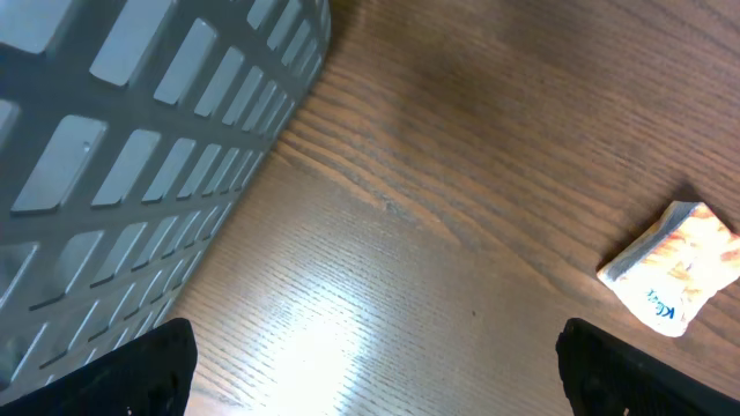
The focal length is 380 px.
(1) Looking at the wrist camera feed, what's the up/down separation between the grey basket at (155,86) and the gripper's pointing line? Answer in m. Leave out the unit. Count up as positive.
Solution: 0.057
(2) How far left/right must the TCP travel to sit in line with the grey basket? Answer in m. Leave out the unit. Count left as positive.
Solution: 0.060
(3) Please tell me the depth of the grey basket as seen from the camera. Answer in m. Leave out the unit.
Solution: 0.104
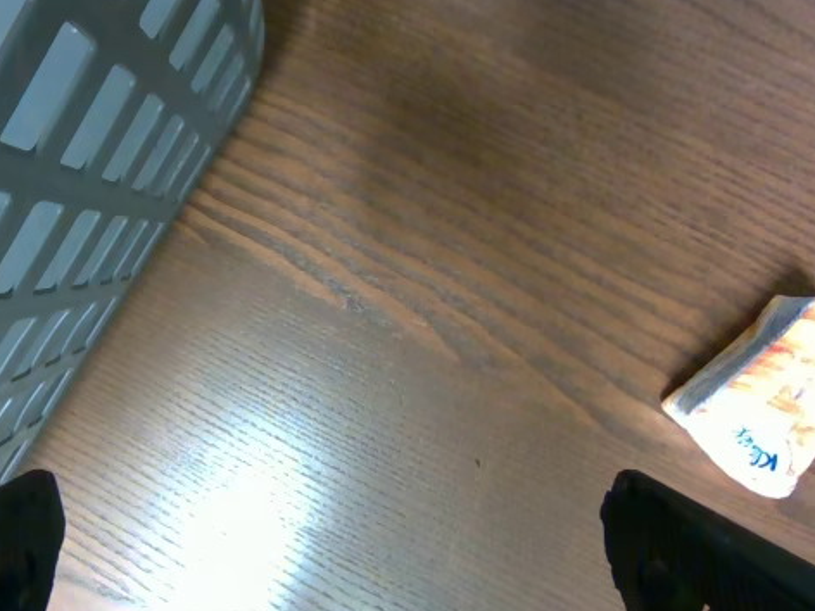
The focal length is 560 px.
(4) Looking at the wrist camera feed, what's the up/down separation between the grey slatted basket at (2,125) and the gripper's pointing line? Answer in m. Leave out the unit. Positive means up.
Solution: 0.055
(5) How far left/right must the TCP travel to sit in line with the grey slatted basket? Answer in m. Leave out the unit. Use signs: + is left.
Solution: 0.067
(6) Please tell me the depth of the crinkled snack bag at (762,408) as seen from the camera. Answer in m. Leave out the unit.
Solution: 0.231
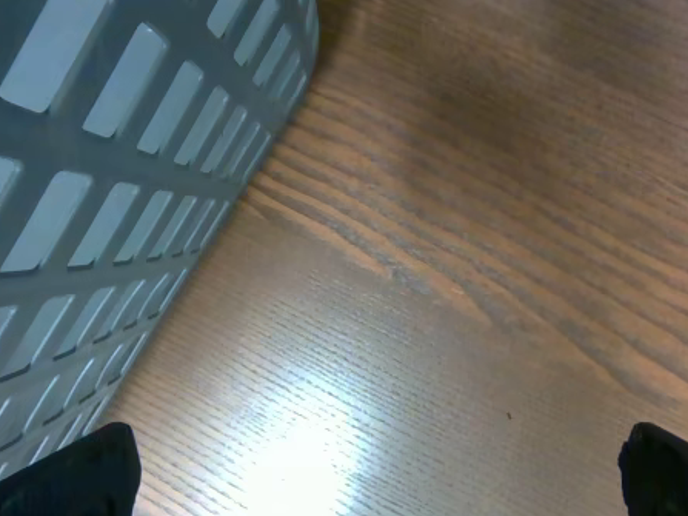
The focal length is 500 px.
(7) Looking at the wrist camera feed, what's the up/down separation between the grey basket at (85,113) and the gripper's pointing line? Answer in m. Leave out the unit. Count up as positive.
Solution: 0.057
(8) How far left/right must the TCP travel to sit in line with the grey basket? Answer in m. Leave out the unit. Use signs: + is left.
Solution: 0.060
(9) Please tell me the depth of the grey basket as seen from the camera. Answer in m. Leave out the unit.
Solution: 0.104
